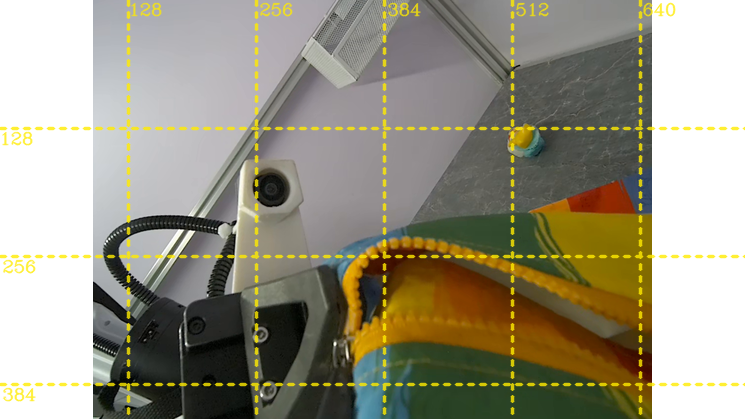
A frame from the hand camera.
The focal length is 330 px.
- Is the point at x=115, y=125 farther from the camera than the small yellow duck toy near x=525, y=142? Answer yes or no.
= yes
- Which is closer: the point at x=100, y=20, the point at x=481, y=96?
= point at x=100, y=20
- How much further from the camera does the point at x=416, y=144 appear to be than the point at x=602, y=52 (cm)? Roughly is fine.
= 22
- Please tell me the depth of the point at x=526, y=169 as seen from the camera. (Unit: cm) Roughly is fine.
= 53
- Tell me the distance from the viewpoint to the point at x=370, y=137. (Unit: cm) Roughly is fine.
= 73
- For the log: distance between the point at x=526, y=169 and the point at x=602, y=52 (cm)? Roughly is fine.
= 22
